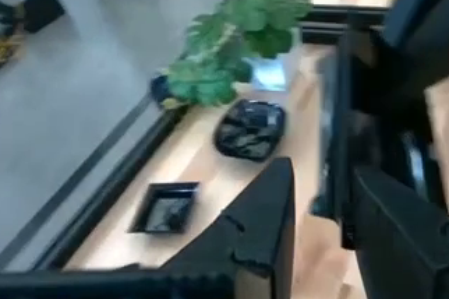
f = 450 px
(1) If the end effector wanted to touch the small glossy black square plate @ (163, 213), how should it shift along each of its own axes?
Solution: 136 millimeters left, 213 millimeters down and 303 millimeters forward
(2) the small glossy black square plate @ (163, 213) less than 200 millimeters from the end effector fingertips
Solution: No
